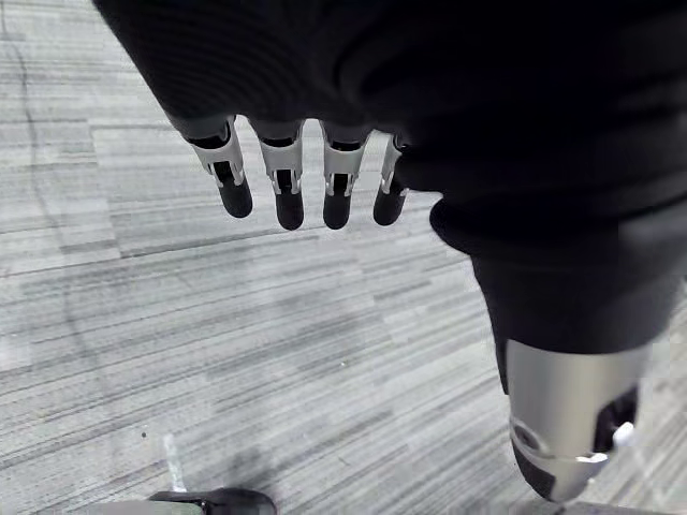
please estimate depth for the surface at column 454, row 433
Around 657 mm.
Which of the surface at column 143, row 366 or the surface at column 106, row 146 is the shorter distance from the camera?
The surface at column 143, row 366.
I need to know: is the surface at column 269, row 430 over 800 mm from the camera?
No.
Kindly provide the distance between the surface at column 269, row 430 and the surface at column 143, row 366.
Around 222 mm.
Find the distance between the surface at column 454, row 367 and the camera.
Around 719 mm.
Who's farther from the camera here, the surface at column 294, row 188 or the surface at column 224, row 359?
The surface at column 224, row 359.
